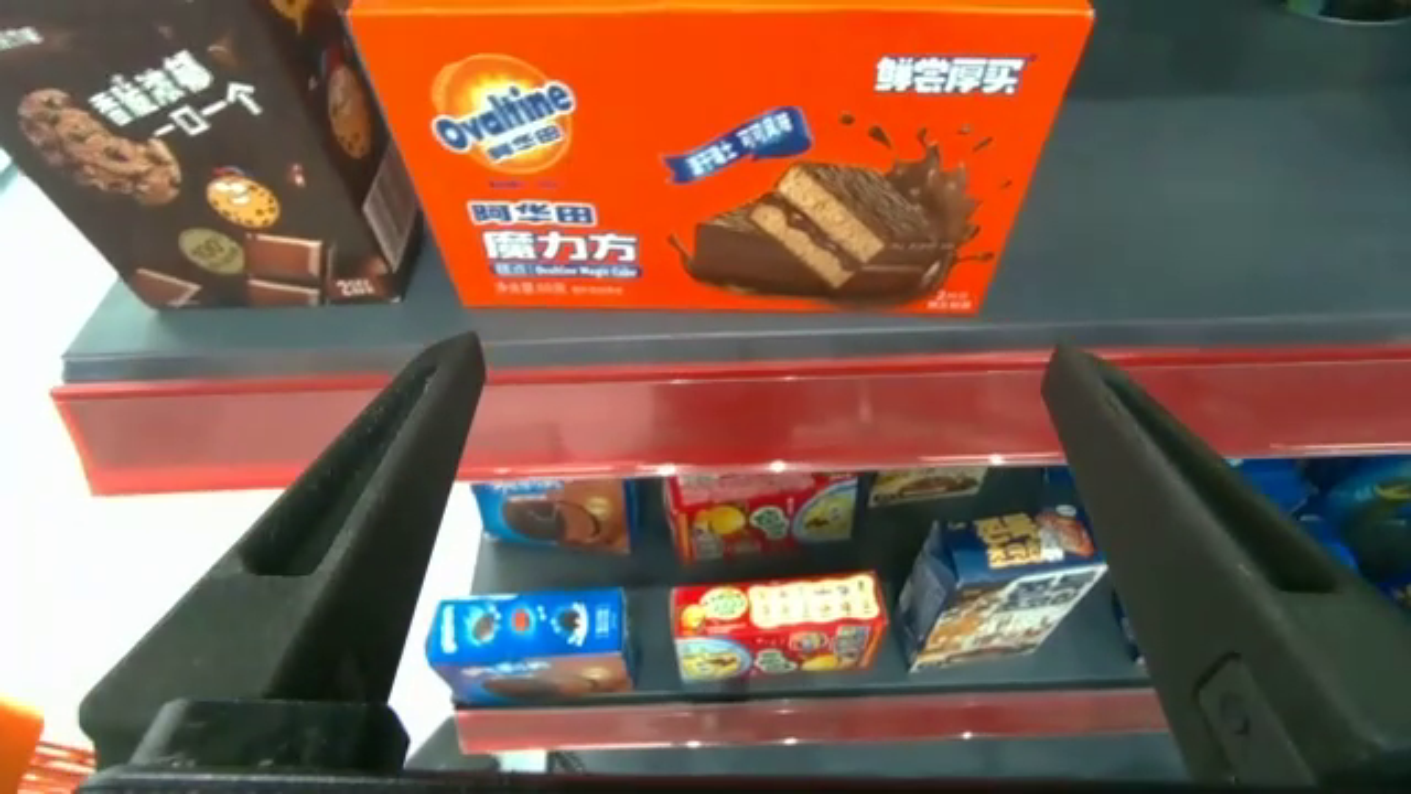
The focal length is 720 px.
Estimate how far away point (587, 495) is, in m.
0.556
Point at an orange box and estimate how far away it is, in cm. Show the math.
Position in the image: (737, 155)
Endpoints: (404, 156), (1037, 156)
Apparent span = 1037 − 404 = 633 px
True span ≈ 16.6 cm
Depth = focal length × true span / apparent span = 720 × 16.6 / 633 = 18.9 cm
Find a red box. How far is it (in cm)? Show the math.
Position in the image: (777, 627)
Endpoints: (673, 635), (884, 618)
Apparent span = √((884 − 673)² + (635 − 618)²) = 212 px
True span ≈ 14.1 cm
Depth = focal length × true span / apparent span = 720 × 14.1 / 212 = 47.9 cm
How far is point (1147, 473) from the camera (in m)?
0.096
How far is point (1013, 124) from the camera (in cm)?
17.7
